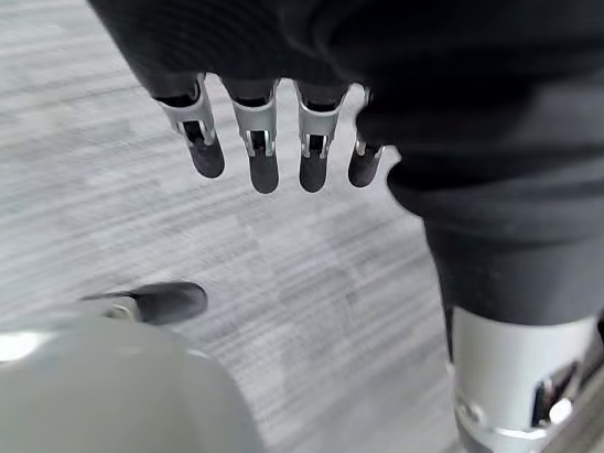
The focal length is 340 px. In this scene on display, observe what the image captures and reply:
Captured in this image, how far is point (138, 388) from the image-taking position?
124 mm

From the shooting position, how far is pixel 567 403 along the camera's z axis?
0.070m

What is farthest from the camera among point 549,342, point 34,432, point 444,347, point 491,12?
point 444,347

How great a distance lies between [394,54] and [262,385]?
0.560 meters

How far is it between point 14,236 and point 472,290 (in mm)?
577

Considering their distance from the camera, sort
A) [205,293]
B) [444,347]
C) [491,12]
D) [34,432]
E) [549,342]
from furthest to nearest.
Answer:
[444,347], [205,293], [34,432], [549,342], [491,12]

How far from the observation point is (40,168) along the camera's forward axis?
1.628 feet

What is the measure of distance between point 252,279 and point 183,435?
17.70 inches

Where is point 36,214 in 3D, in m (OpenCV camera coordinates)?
(-0.359, -0.016, 0.483)

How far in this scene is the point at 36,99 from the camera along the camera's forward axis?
1.685 feet

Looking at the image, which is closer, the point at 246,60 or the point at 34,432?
the point at 246,60

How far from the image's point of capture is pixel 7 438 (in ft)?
0.319

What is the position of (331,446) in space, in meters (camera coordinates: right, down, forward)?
(0.048, 0.361, 0.553)

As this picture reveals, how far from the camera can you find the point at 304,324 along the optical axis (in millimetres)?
573

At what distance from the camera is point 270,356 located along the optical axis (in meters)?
0.546

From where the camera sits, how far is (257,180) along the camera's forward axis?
195 millimetres

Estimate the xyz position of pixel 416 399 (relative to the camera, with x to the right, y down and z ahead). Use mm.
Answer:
(209, 318, 617)

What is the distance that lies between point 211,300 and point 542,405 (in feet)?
1.661

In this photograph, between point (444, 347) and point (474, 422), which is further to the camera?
point (444, 347)

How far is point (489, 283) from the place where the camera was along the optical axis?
0.062 meters

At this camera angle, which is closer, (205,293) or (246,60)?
(246,60)

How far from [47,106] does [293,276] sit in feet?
1.445

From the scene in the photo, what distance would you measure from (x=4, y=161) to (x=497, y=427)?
62.0 centimetres
